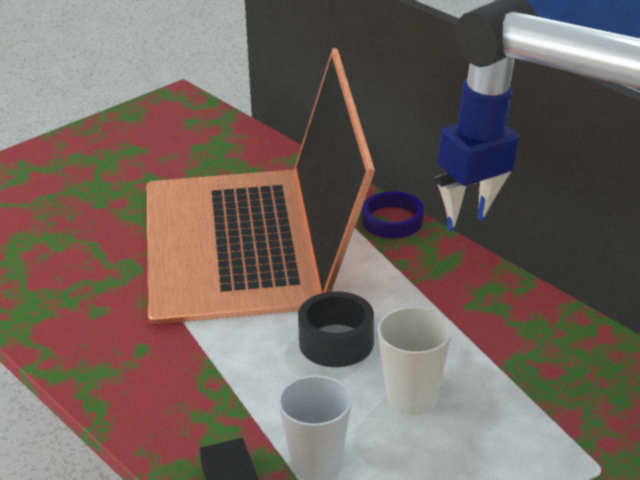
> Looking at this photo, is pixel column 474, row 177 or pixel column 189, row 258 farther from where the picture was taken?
Pixel column 189, row 258.
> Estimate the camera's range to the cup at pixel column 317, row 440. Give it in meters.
Approx. 1.35 meters.
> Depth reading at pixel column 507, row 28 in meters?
Approx. 1.34 meters.
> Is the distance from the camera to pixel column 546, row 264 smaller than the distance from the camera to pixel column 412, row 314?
No.
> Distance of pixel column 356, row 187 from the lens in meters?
Approx. 1.58 meters.
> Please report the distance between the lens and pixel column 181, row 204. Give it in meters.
Approx. 1.87 meters.
